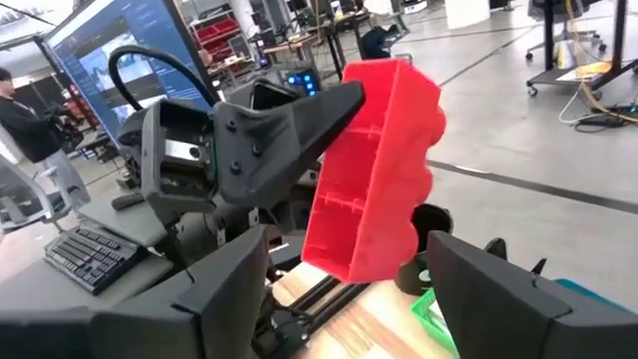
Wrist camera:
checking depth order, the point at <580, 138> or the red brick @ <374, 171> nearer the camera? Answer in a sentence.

Comparing how far the point at <580, 138> and the red brick @ <374, 171> are from the camera, the nearer is the red brick @ <374, 171>.

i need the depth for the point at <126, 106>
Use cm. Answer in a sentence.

The point at <126, 106> is at a depth of 101.6 centimeters.

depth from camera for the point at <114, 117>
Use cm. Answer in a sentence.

The point at <114, 117> sits 109.7 centimeters from the camera.

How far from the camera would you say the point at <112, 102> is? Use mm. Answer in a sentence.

From the lens, the point at <112, 102> is about 1049 millimeters away.

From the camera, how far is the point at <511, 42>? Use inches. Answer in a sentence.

The depth of the point at <511, 42> is 172.9 inches.

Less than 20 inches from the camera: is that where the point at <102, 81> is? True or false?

false

